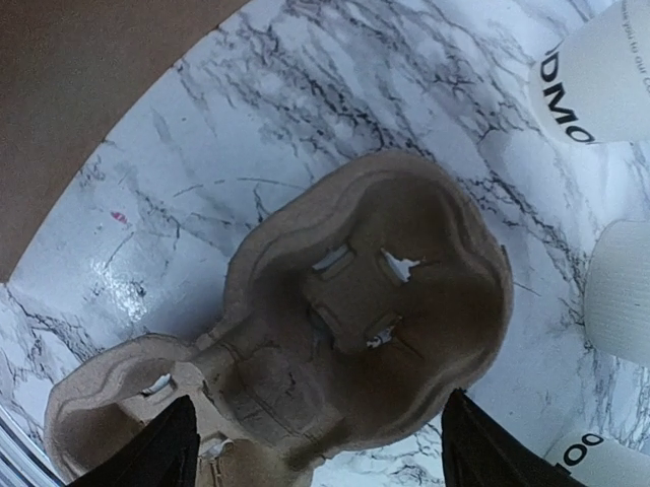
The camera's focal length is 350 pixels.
Could you estimate how far the spot at <127, 140> is from the camera? Measure in m.
=> 0.143 metres.
Distance, the spot at <33, 398> to the spot at <496, 76>? Measure in m.
=> 0.326 metres.
If I'm looking through this camera, how far away is the spot at <496, 76>? Measure in m.
=> 0.174 metres.
Estimate the distance between the camera and the spot at <185, 338>. Measure in m.
=> 0.152 metres.
what is distance between the spot at <157, 235> and the spot at <185, 338>
Measure in m.
=> 0.049 metres.
